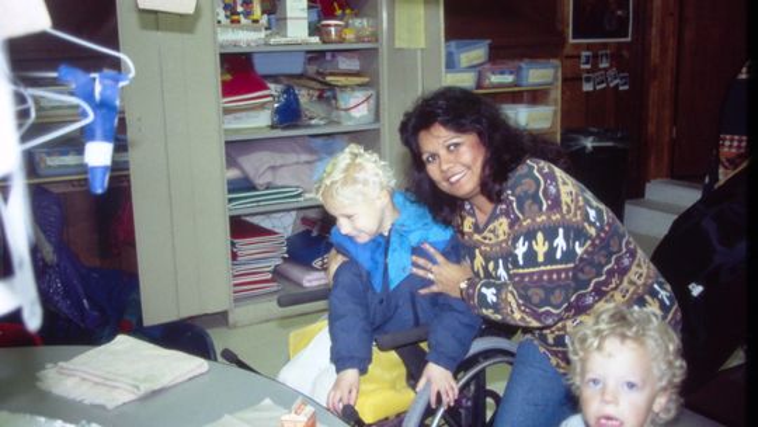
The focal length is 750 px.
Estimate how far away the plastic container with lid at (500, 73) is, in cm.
347.5
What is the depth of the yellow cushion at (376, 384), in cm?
162.3
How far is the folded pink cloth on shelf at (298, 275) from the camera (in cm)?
318.1
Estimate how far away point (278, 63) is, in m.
3.227
